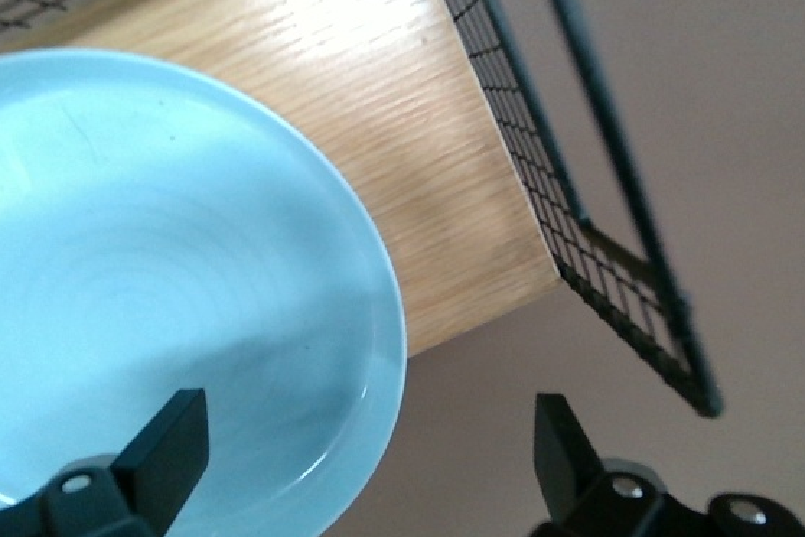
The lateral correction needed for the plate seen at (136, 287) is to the left.
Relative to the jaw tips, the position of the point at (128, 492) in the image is lower.
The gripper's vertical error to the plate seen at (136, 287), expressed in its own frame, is 1.1 inches up.
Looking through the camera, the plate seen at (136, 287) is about 7.5 inches away.
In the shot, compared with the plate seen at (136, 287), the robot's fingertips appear lower.
